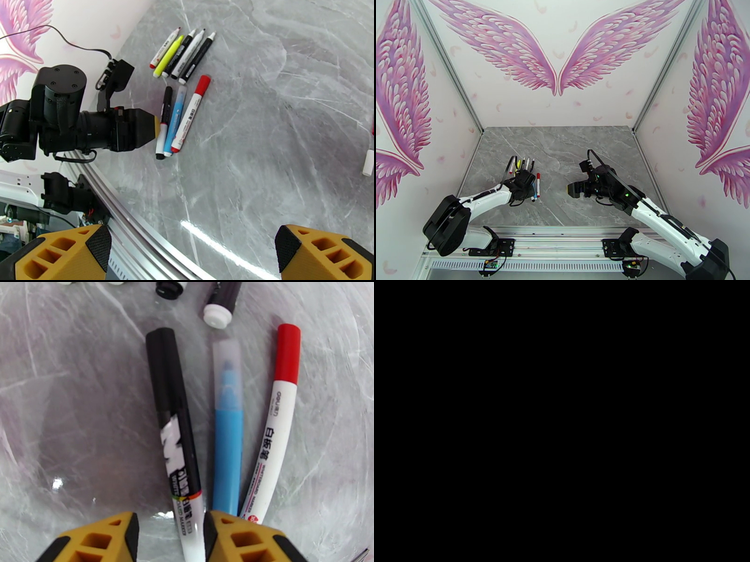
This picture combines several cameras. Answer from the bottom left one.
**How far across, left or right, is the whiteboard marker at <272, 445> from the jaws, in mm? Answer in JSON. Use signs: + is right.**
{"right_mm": 53}

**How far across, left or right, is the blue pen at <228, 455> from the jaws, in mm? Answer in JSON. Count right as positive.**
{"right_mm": 25}

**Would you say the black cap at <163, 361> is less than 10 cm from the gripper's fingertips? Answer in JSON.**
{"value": true}

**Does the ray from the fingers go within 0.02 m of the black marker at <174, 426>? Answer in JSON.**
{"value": false}

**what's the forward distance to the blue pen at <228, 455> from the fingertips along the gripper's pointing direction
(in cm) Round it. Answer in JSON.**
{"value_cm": 2}

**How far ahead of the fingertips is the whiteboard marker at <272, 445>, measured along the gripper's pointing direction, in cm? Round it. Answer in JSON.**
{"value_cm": 3}

